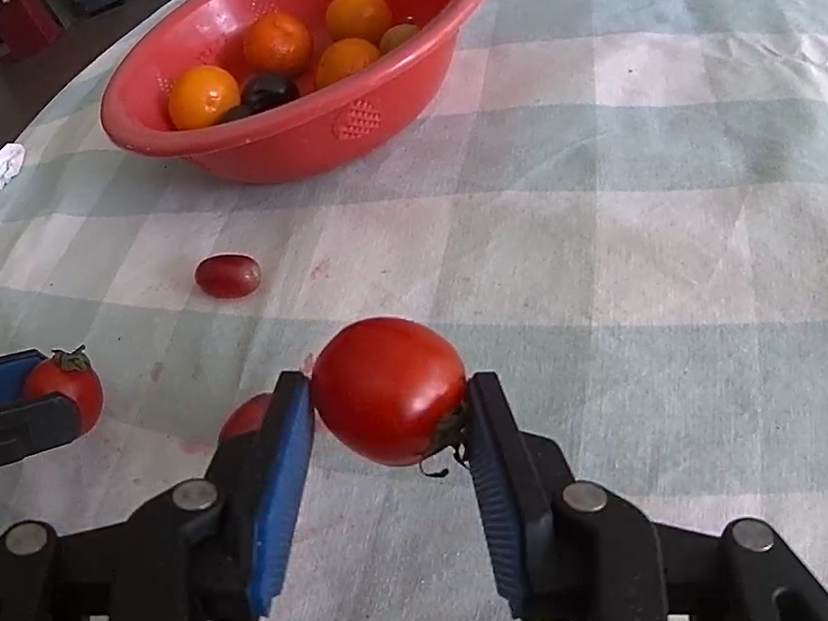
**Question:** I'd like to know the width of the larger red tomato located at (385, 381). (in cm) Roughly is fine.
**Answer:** Around 3 cm across.

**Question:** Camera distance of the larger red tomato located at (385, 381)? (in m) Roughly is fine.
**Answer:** It's 0.11 m away.

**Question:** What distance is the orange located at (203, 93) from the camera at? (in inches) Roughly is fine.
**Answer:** 10 in or so.

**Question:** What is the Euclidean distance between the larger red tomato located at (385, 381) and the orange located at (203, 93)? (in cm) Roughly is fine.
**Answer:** It comes to 21 cm.

